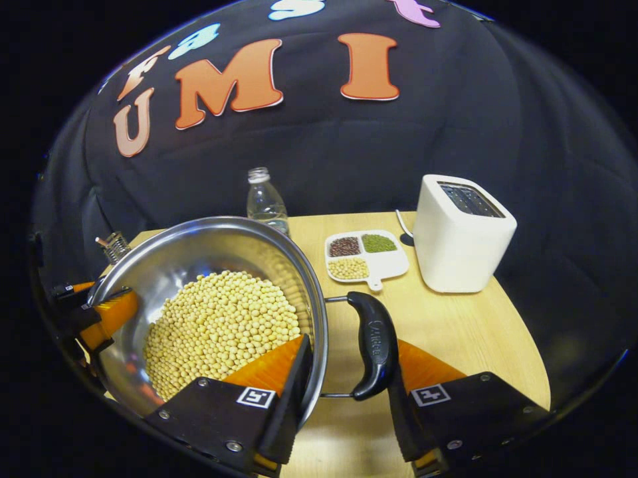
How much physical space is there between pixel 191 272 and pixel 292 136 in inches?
18.79

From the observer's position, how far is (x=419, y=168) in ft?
1.790

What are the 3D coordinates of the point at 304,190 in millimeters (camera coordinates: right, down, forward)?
(-47, -165, 627)

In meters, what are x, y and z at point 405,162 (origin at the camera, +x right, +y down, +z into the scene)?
(0.245, -0.253, 0.542)

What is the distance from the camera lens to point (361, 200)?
2.083 ft

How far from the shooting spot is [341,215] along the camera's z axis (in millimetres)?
601

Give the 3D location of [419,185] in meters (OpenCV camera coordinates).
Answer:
(0.305, -0.190, 0.582)

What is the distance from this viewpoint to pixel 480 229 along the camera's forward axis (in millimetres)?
218

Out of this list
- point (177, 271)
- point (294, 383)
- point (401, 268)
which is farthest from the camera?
point (401, 268)

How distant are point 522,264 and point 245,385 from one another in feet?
2.684

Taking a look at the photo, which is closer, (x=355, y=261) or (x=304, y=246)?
(x=355, y=261)

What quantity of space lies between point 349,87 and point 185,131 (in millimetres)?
496

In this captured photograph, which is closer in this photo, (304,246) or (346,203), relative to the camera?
(304,246)

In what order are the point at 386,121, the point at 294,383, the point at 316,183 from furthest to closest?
1. the point at 316,183
2. the point at 386,121
3. the point at 294,383

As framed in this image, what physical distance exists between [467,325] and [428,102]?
1.990 ft

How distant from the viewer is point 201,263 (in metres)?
0.218

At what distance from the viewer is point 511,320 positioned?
213mm

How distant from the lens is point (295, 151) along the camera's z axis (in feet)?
1.800

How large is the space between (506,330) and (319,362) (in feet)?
1.049

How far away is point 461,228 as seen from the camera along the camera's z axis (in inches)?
9.01

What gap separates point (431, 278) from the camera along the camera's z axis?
0.969ft

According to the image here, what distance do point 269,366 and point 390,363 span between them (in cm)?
6.4
